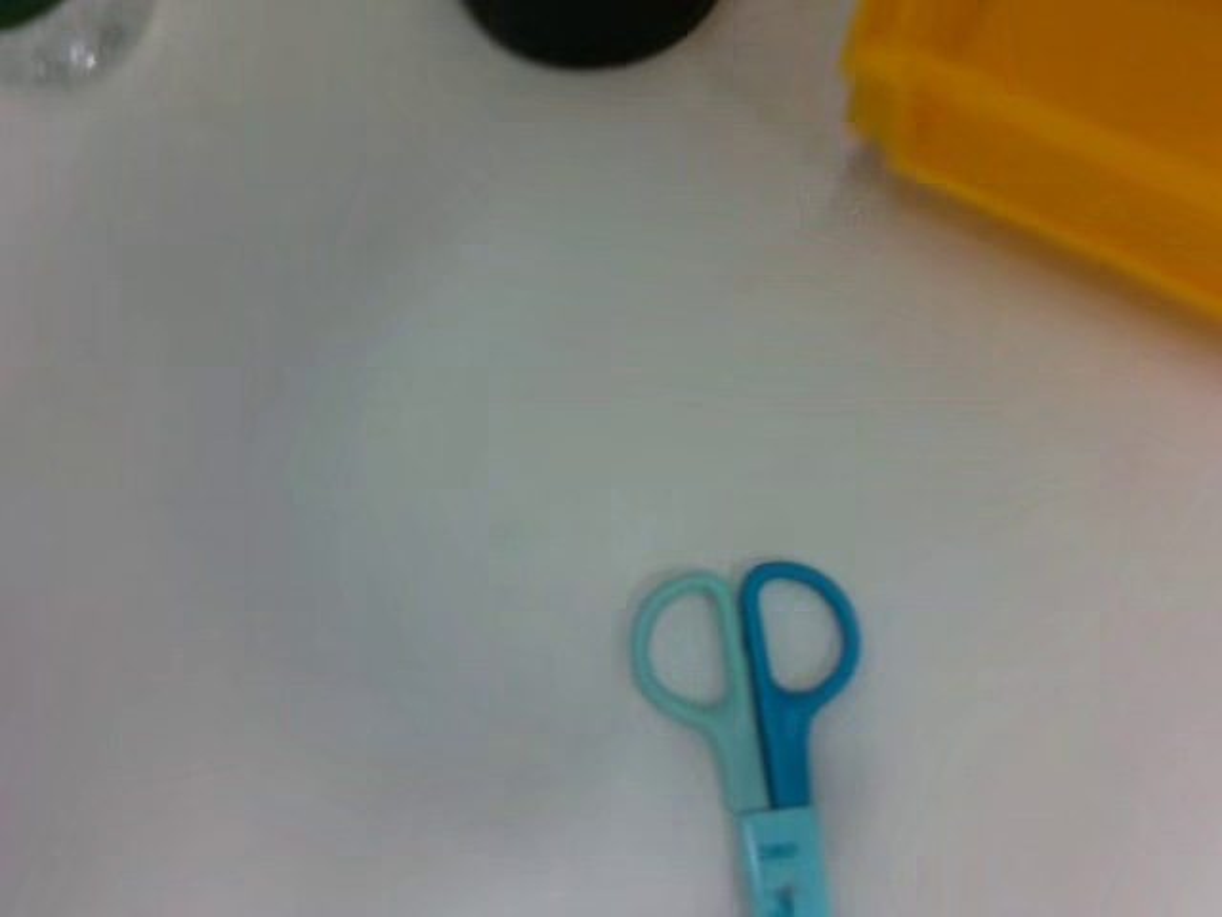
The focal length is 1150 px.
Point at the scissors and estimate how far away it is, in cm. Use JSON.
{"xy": [757, 726], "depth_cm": 26.3}
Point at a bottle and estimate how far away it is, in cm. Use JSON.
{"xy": [58, 42], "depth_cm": 32.4}
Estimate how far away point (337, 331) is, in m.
0.303
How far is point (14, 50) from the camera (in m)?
0.318
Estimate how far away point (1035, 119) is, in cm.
23.6
